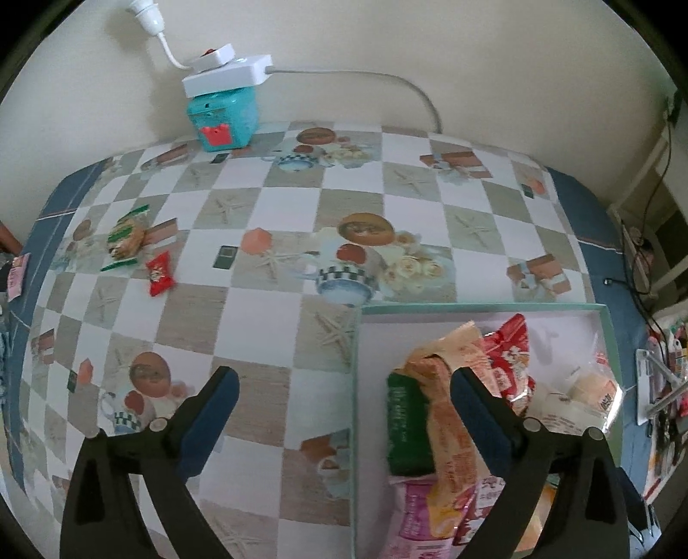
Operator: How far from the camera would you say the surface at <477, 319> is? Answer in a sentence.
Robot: It's about 20 centimetres away.
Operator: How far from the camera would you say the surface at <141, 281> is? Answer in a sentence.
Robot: It's about 22 centimetres away.
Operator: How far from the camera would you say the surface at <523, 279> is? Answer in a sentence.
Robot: It's about 23 centimetres away.
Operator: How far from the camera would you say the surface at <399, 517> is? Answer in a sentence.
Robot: It's about 12 centimetres away.
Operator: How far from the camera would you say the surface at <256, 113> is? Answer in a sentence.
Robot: It's about 30 centimetres away.
